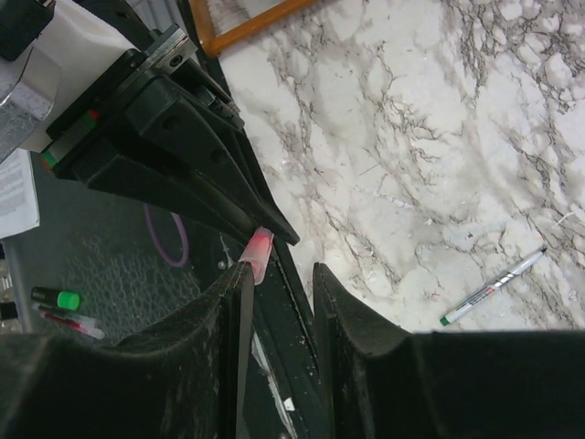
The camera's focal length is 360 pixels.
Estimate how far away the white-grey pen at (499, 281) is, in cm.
38.0
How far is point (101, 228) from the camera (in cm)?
59.3
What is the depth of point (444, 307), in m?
0.410
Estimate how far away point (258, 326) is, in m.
0.486
